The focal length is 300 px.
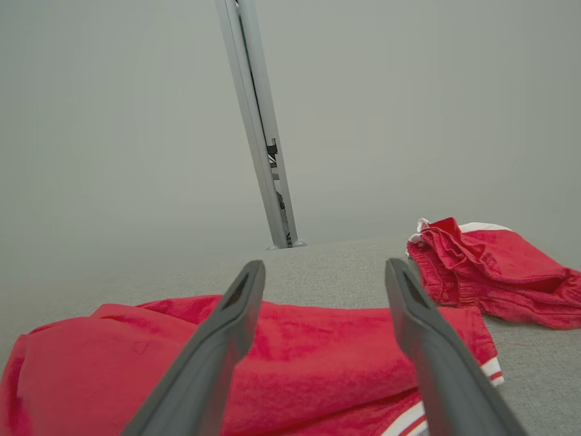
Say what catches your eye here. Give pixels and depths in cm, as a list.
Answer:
- garment (308, 356): 22.6 cm

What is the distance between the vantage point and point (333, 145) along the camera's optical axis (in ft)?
2.196

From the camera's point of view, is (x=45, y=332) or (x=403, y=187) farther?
(x=403, y=187)

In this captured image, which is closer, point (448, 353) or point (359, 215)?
point (448, 353)

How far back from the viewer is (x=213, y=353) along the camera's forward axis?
72mm

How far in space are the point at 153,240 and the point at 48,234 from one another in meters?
0.264

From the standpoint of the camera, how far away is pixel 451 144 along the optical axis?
2.106ft

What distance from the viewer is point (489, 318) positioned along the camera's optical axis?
258 mm

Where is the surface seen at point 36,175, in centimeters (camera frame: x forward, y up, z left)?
(73.3, 10.0, 59.1)

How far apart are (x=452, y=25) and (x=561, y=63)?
252 mm

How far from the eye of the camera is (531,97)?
1.926ft

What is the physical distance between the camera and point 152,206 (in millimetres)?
746

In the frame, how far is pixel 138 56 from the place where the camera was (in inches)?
24.79

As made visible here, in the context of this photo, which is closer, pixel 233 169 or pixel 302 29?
pixel 302 29

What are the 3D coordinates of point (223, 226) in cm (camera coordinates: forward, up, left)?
(75.4, -2.2, 16.5)

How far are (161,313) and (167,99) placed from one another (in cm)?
52.6

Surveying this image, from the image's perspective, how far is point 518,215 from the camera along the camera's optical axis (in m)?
0.687

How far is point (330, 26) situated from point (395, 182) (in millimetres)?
358
